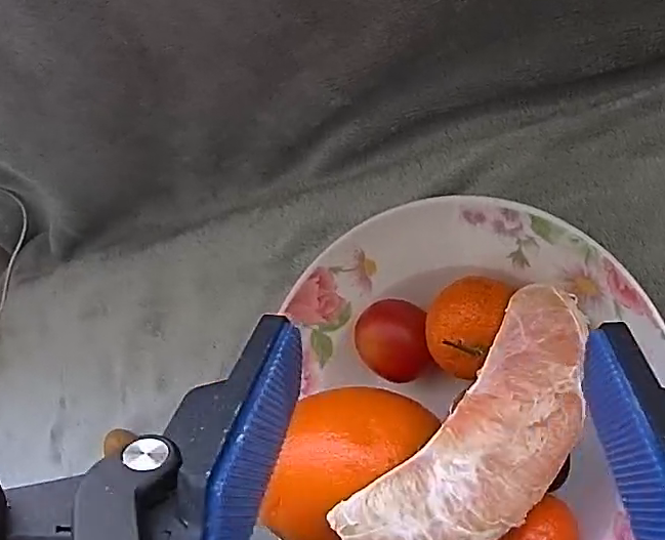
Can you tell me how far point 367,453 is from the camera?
20.4cm

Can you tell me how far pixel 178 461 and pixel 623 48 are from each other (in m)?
0.21

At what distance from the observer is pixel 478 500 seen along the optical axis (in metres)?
0.17

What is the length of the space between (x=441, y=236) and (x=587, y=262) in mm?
59

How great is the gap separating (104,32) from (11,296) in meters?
0.37

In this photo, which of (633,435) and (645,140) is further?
(645,140)

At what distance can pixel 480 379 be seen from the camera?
0.634ft

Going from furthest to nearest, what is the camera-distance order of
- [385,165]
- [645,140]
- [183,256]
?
[183,256]
[385,165]
[645,140]

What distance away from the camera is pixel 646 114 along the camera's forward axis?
0.680ft

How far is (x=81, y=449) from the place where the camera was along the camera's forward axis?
1.361ft

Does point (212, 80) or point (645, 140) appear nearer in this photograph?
point (645, 140)

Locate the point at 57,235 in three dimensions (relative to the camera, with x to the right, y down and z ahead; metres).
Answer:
(-0.210, -0.020, 0.448)

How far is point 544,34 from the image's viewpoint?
208 mm

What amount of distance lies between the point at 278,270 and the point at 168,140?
3.50 inches

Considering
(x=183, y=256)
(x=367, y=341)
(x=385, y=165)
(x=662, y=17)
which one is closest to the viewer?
(x=662, y=17)

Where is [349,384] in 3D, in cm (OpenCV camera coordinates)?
(0.7, 4.9, 26.5)

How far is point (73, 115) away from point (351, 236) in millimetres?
144

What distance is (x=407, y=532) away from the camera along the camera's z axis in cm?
17.9

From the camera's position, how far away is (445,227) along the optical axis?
229 mm

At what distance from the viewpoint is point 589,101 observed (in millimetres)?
227

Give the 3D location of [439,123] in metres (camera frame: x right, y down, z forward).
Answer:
(0.047, -0.065, 0.271)

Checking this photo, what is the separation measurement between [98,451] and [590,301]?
0.34m

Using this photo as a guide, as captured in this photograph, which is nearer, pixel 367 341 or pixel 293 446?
pixel 293 446
